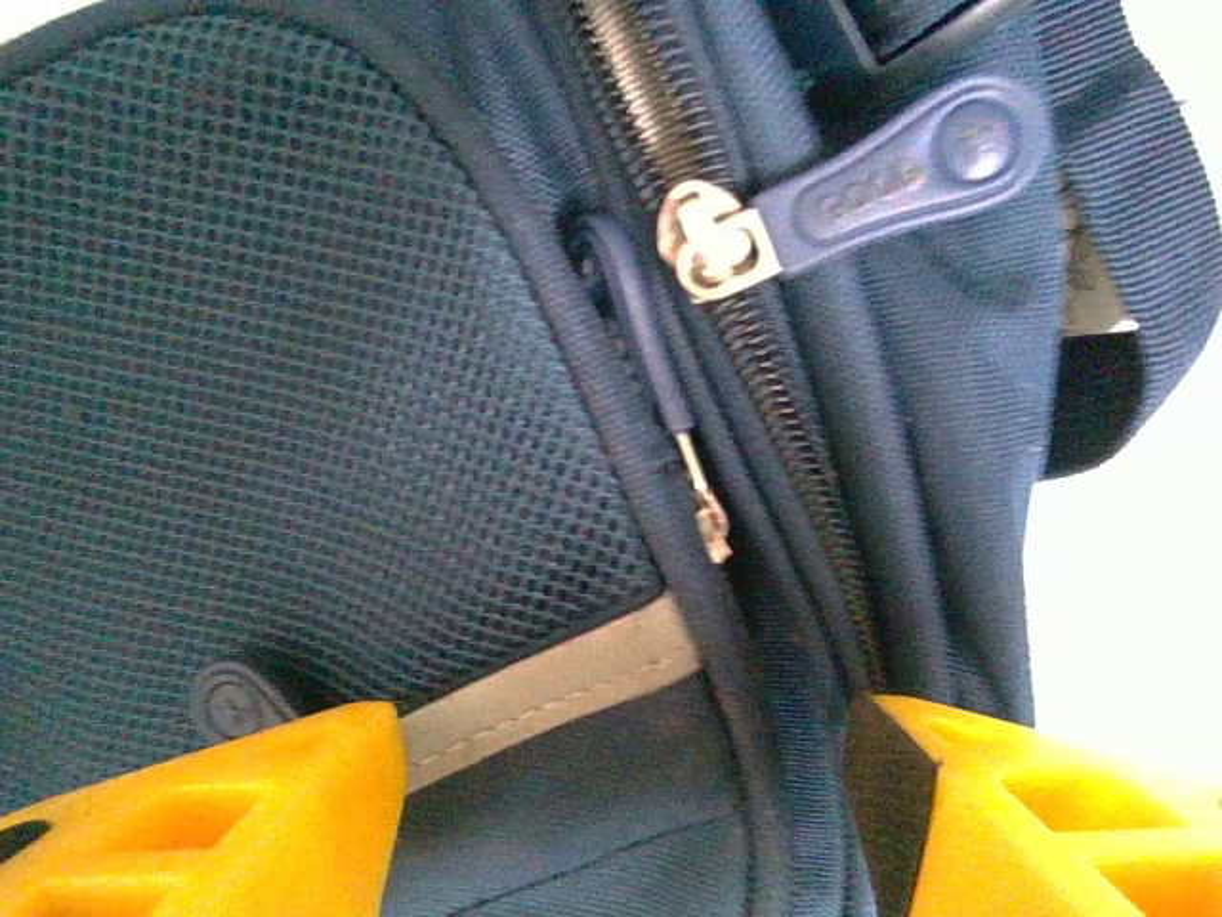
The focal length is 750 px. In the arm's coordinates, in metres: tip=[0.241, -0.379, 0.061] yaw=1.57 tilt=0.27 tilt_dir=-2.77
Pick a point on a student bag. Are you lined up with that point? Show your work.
Student bag: pixel (287, 344)
Where the gripper would land: (631, 732)
Gap right in the image ≈ -0.042 m
Gap up in the image ≈ 0.049 m
Image right, in the arm's axes = (cos(yaw), sin(yaw)) = (cos(1.57), sin(1.57)) = (0.001, 1.000)
Image up, in the arm's axes = (-sin(yaw), cos(yaw)) = (-1.000, 0.001)
Move = gap right × image right + gap up × image up = -0.042 × (0.001, 1.000) + 0.049 × (-1.000, 0.001) = (-0.049, -0.042) m
Target = tip + move = (0.241, -0.379) + (-0.049, -0.042) = (0.192, -0.421) m
Length of the move = √((-0.049)² + (-0.042)²) = 0.065 m
Lined up (within 0.02 m)? 0.065 ≥ 0.02, so no
